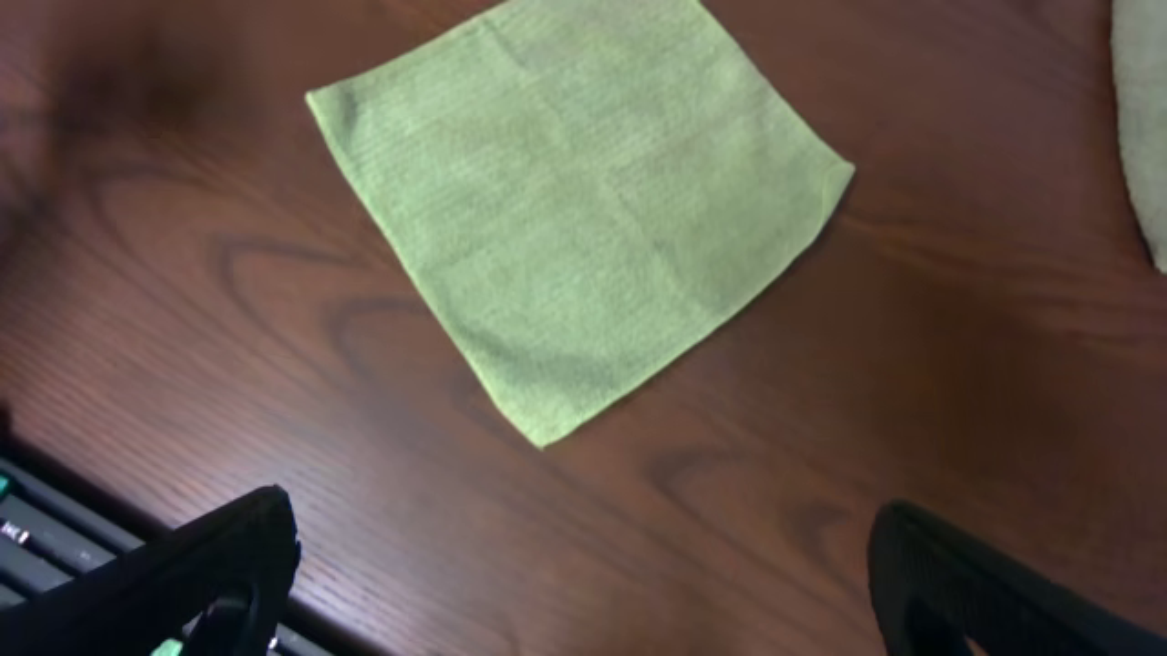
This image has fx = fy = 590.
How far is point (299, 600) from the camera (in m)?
0.350
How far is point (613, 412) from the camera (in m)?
0.382
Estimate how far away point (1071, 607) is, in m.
0.063
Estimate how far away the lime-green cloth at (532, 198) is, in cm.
44.5
